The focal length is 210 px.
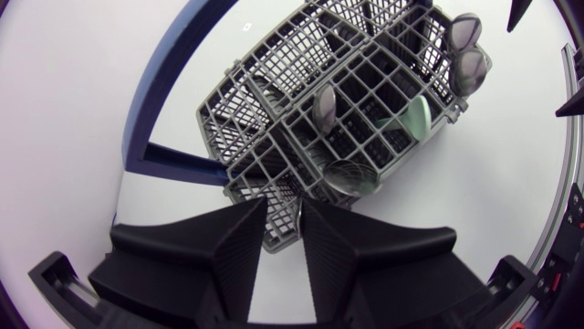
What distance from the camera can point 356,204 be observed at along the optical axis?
0.22 m

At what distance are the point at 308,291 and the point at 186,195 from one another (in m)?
0.27

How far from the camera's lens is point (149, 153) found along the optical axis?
0.318 feet

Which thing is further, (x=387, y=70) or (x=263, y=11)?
(x=263, y=11)

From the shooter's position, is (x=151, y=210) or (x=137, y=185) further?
(x=137, y=185)

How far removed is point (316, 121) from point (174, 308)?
11.0cm

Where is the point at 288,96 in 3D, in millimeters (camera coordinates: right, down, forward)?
(4, -37, 141)

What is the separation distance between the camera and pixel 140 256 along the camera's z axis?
0.121 feet

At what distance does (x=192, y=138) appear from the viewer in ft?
1.19

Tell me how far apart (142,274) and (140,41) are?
59.1cm

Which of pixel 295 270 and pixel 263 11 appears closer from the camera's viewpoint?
pixel 295 270

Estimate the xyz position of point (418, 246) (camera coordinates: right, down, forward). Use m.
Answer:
(0.032, 0.023, 0.037)

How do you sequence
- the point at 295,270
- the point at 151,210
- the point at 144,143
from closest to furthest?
the point at 144,143 < the point at 295,270 < the point at 151,210

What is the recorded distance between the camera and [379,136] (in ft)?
0.37

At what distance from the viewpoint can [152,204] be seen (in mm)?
410

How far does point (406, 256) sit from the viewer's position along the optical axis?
3.7 cm

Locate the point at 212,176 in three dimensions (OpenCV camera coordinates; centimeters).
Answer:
(-5.1, 2.0, 14.2)

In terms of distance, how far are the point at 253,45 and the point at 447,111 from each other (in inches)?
12.68

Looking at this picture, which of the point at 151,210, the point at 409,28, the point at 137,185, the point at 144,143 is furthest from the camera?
the point at 137,185

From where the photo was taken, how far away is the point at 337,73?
5.03 inches

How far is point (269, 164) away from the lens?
0.15 m

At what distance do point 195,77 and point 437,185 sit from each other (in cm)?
45.6

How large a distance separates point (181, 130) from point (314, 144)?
34.3 centimetres
